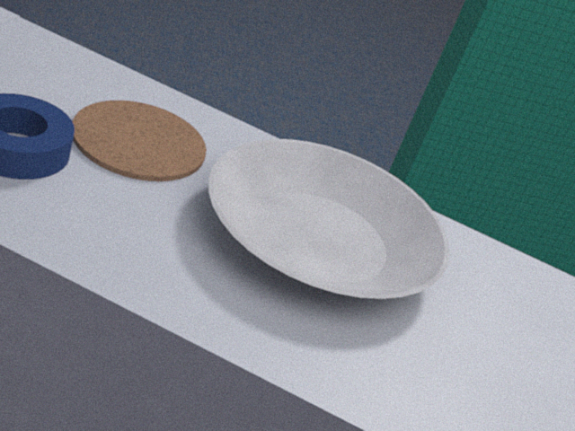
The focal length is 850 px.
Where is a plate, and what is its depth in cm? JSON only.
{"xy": [329, 218], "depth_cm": 54.4}
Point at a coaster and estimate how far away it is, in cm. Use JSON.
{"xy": [138, 140], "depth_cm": 54.9}
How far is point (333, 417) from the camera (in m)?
0.416
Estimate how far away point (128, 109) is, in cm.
57.7
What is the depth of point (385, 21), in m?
3.973
